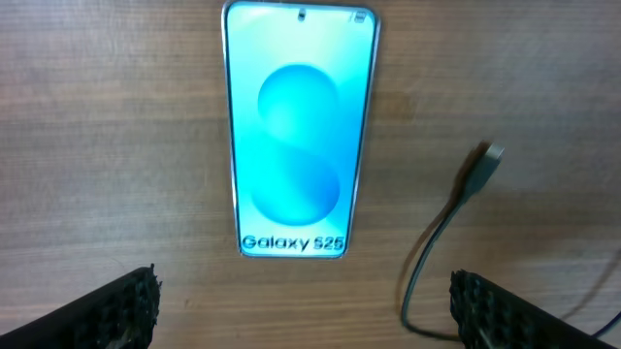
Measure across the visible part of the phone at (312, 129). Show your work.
True size ≈ 6.8 cm
Opposite edges: (230, 128), (363, 130)
Size in the image = √((363 − 230)² + (130 − 128)²) = 133 px
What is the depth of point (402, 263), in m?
0.224
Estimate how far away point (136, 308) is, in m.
0.083
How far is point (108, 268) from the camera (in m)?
0.207
